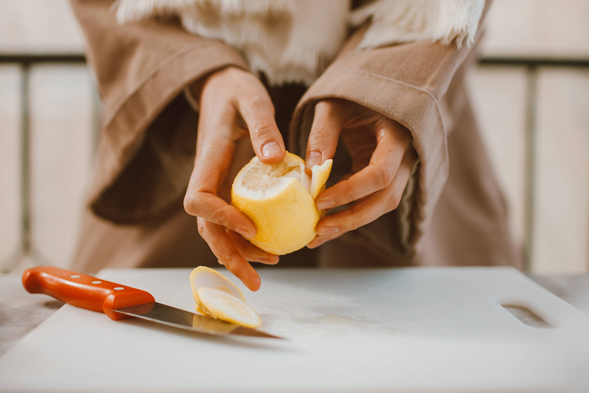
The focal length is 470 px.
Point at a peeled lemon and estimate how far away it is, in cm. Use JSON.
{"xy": [280, 202], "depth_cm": 30.7}
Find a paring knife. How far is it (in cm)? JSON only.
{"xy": [121, 301], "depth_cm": 32.5}
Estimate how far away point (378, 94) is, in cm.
34.1
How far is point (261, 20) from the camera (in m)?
0.456
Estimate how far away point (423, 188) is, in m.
0.373
